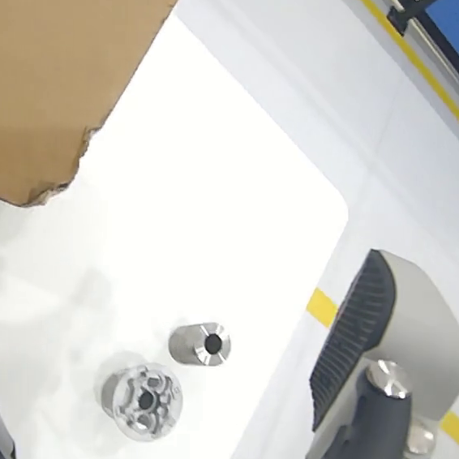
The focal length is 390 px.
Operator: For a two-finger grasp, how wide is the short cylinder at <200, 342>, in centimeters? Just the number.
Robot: 3.7
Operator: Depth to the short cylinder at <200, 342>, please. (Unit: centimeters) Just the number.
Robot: 32.6
